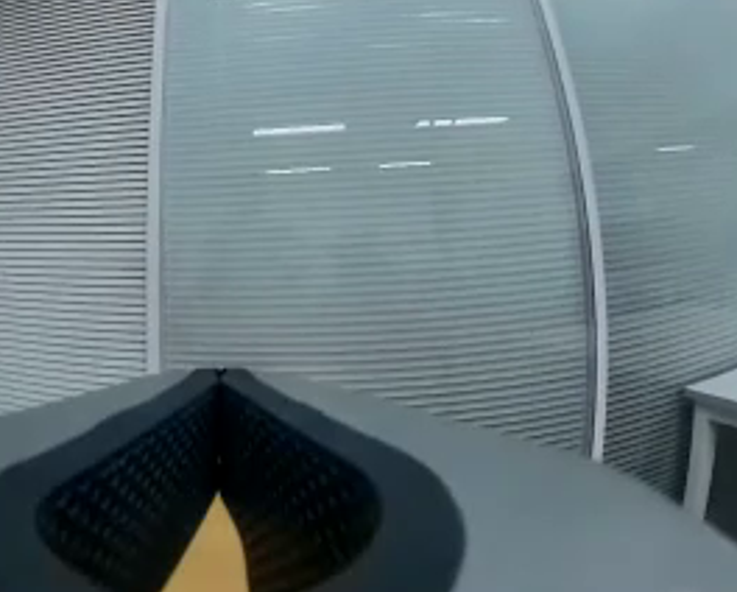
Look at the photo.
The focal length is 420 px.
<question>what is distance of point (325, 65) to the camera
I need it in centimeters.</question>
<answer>95.4 cm, roughly.</answer>
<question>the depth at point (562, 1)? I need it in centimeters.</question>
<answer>Close to 104.7 cm.</answer>
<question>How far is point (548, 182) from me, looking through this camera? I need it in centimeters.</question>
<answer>Point (548, 182) sits about 106.7 cm away.</answer>
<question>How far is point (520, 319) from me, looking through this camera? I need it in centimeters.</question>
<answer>Roughly 107.9 cm from the viewpoint.</answer>
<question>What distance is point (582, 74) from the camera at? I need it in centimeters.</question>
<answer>The depth is 106.6 cm.</answer>
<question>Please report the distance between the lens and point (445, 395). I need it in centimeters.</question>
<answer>Close to 106.3 cm.</answer>
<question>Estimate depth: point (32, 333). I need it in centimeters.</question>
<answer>I'd estimate 90.1 cm.</answer>
